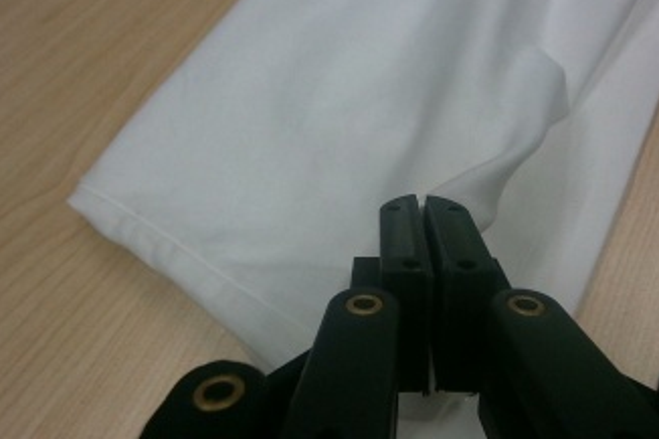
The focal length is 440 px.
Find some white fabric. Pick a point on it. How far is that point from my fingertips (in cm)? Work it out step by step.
Where the fingertips would meet: at (413, 225), depth ~ 11.4 cm
White fabric: at (381, 81), depth ~ 17.1 cm
Ahead = object depth - fingertip depth = 17.1 - 11.4 = 5.7 cm
Right of the fingertips ~ -0.8 cm
Down from the fingertips ~ -5.2 cm
Total distance = sqrt(ahead**2 + right**2 + down**2) = sqrt(5.7**2 + (-0.8)**2 + (-5.2)**2) = 7.8 cm
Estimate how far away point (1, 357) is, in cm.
15.0
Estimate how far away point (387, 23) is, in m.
0.186
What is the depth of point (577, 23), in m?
0.180
